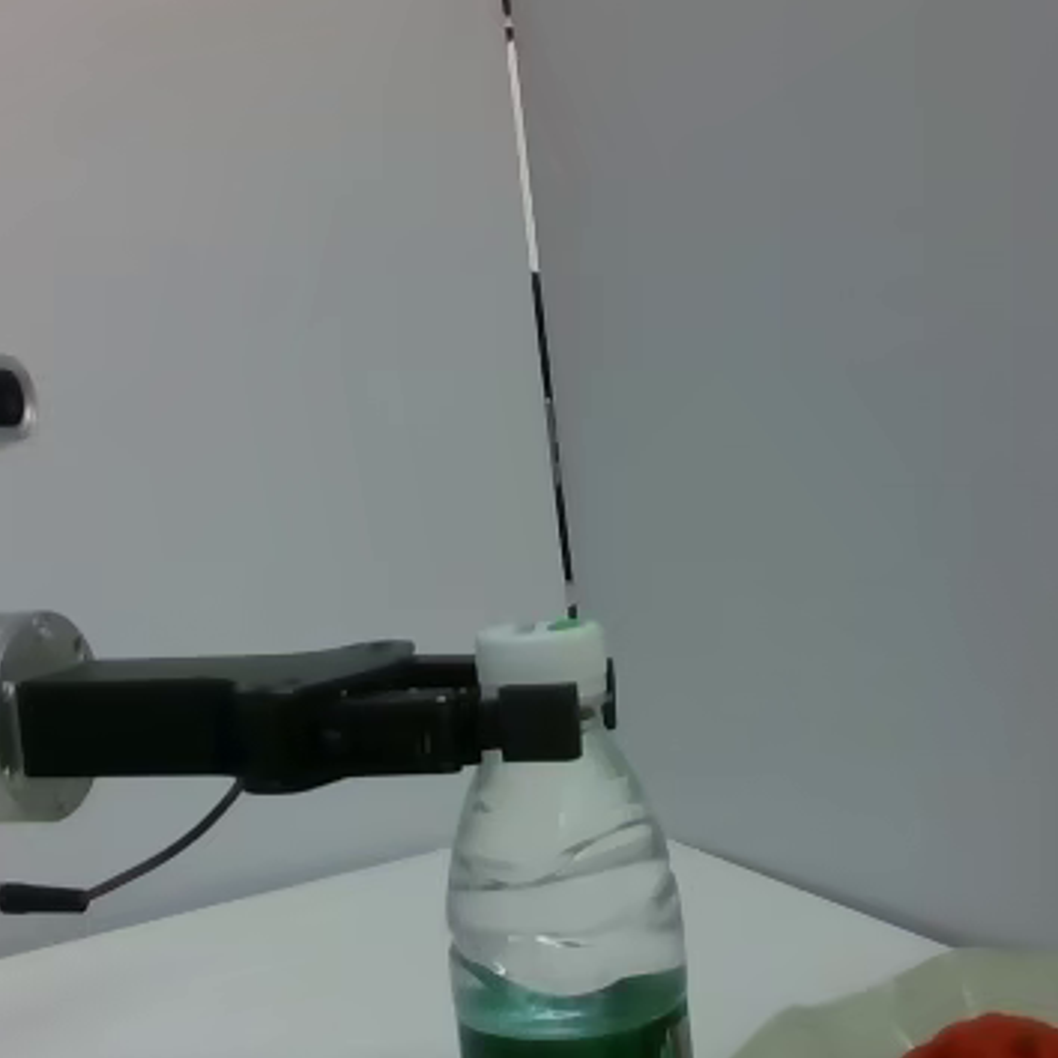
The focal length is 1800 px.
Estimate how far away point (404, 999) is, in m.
0.747
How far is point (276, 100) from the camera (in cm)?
87.6
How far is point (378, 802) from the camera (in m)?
0.951
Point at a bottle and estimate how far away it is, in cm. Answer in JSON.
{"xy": [563, 901], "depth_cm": 42.8}
